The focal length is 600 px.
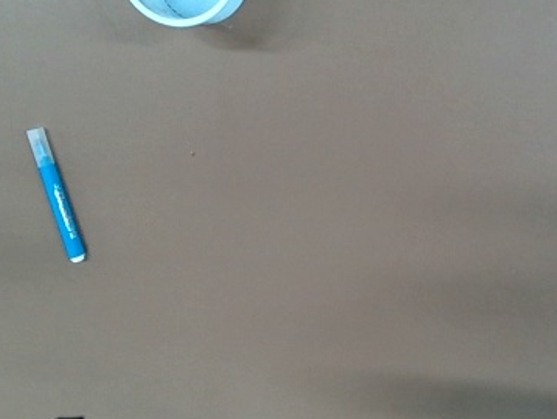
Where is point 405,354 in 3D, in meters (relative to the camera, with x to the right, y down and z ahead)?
(0.131, 0.150, 0.610)

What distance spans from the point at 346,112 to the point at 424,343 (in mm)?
249

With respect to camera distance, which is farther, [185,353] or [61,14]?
[185,353]

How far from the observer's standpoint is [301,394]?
62.9 centimetres

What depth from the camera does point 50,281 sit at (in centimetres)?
61.2

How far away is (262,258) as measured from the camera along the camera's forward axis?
1.942 feet

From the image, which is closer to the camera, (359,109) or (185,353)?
(359,109)

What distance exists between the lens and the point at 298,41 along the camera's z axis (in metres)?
0.536

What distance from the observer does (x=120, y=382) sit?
2.092 ft

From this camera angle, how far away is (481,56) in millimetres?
529

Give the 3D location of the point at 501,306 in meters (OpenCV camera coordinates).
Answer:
(0.225, 0.098, 0.590)

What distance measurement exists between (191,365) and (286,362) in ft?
0.323

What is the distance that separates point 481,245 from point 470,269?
0.026 meters

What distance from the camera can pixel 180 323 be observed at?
2.019ft

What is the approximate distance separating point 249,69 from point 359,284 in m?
0.232

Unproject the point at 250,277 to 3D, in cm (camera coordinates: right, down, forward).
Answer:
(-2.7, 6.7, 59.7)

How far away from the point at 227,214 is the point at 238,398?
0.659 feet

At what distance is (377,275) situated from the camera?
58.9 centimetres

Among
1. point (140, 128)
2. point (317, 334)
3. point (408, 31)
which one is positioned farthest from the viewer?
point (317, 334)

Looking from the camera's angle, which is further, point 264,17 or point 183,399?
point 183,399

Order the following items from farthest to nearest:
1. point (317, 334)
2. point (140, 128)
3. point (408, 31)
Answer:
1. point (317, 334)
2. point (140, 128)
3. point (408, 31)

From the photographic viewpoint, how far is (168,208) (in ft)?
1.916

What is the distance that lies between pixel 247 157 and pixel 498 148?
0.235 m
